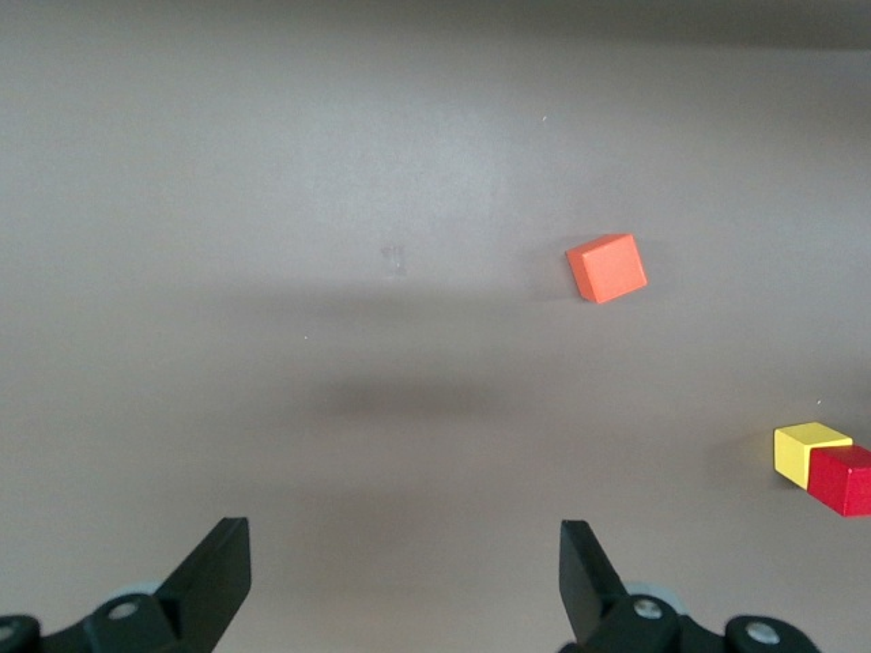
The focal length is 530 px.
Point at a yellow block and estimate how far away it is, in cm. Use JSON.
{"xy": [794, 441], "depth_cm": 53.9}
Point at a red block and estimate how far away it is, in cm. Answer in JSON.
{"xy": [839, 482], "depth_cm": 48.9}
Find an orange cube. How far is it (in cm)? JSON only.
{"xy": [606, 264], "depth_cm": 47.2}
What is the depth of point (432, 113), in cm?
48.5
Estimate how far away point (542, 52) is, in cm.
48.2
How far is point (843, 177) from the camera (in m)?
0.520
